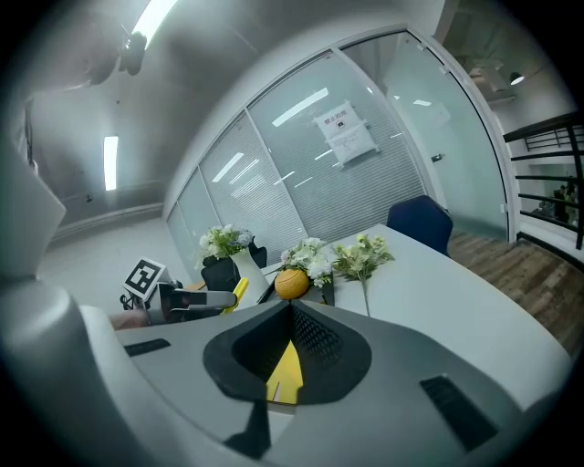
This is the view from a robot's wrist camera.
The spot at pixel (255, 128) is at a depth of 1.226 m.
The spot at pixel (335, 130) is at a depth of 0.954 m.
The spot at pixel (357, 263) is at a depth of 0.394 m.
The spot at pixel (256, 150) is at a depth of 1.299 m.
The spot at pixel (180, 285) is at a depth of 0.217 m.
The spot at pixel (203, 306) is at a depth of 0.179 m.
From where the picture was taken, the spot at pixel (222, 212) is about 1.745 m away.
The spot at pixel (222, 212) and the spot at pixel (203, 306) sit about 1.803 m from each other.
